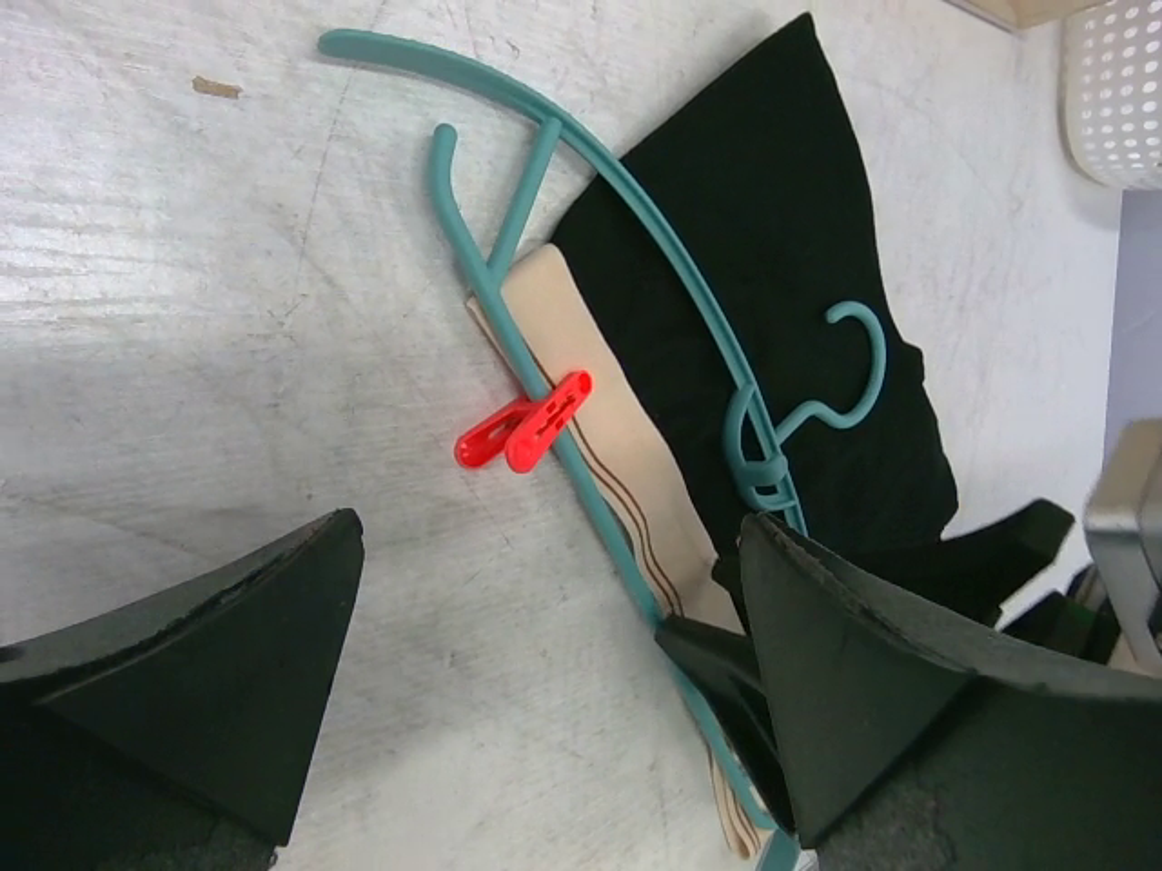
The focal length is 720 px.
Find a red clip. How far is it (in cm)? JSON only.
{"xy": [521, 430], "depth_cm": 22.1}
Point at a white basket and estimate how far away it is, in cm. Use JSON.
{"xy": [1115, 37], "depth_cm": 45.3}
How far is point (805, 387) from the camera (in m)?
0.324
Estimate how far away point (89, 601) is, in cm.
16.3
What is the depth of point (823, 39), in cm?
31.7
